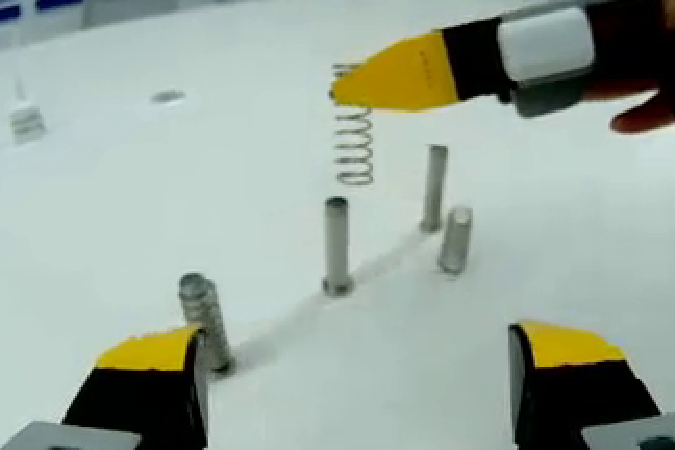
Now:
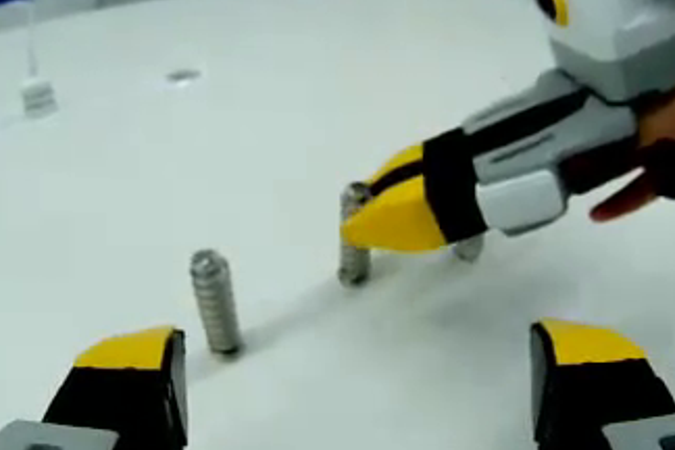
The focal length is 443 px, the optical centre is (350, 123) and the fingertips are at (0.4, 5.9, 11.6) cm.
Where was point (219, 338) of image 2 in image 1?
[210, 357]
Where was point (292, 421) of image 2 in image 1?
[285, 433]
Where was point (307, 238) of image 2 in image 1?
[292, 255]
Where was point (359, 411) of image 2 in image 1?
[348, 419]
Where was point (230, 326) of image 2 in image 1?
[219, 345]
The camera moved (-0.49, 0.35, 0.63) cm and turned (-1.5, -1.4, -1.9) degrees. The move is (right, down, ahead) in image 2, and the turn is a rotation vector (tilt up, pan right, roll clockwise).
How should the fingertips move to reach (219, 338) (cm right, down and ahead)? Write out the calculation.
Match in image 1: (210, 357)
Lens distortion: too large to triangulate
Depth ≈ 16.9 cm
Right of the camera ≈ -5.6 cm
Down from the camera ≈ 9.3 cm
Offset = (right, down, depth) − fingertips = (-5.6, 9.3, 16.9) − (0.4, 5.9, 11.6) = (-6.0, 3.4, 5.3) cm
Between the fingers? no
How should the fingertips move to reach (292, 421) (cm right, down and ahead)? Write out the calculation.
Match in image 1: (285, 433)
Lens distortion: too large to triangulate
Depth ≈ 14.7 cm
Right of the camera ≈ -2.3 cm
Down from the camera ≈ 11.9 cm
Offset = (right, down, depth) − fingertips = (-2.3, 11.9, 14.7) − (0.4, 5.9, 11.6) = (-2.7, 6.0, 3.1) cm
Between the fingers? no
